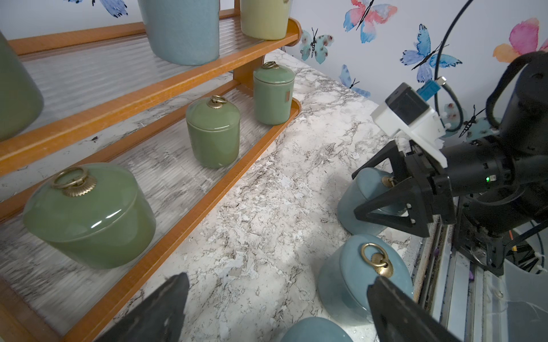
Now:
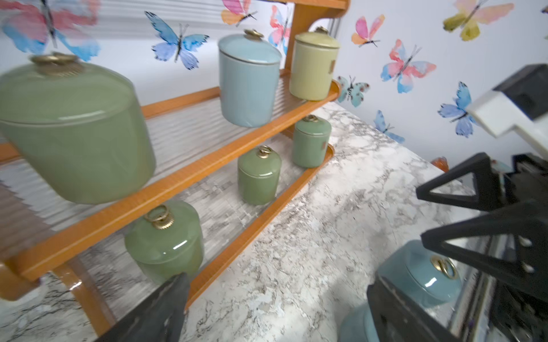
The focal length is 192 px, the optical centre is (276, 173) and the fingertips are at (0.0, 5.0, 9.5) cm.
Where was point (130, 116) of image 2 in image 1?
out of view
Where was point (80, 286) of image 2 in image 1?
out of view
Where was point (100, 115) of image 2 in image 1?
out of view
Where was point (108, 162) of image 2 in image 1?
out of view
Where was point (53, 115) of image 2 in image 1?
out of view
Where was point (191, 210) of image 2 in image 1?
[125, 173]
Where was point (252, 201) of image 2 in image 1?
[212, 163]
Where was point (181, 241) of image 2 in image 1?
[114, 210]
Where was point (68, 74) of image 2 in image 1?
out of view
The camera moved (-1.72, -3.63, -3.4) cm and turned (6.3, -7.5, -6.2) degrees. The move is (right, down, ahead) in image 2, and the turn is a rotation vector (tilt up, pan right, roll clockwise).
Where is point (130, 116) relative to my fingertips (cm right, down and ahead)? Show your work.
In image 1: out of view, so can't triangulate
Depth ≈ 13.8 cm
Right of the camera ≈ -10.5 cm
Down from the camera ≈ -3.9 cm
From the fingertips = (right, down, depth) − fingertips = (-10.5, -3.9, 13.8) − (0.0, 5.0, 9.5) = (-10.5, -8.9, 4.3) cm
Would closing now pinch that exact spot? no
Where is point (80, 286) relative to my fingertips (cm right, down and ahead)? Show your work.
In image 1: out of view, so can't triangulate
Depth ≈ 20.2 cm
Right of the camera ≈ -20.7 cm
Down from the camera ≈ 11.1 cm
From the fingertips = (right, down, depth) − fingertips = (-20.7, 11.1, 20.2) − (0.0, 5.0, 9.5) = (-20.7, 6.1, 10.7) cm
Would closing now pinch that exact spot? no
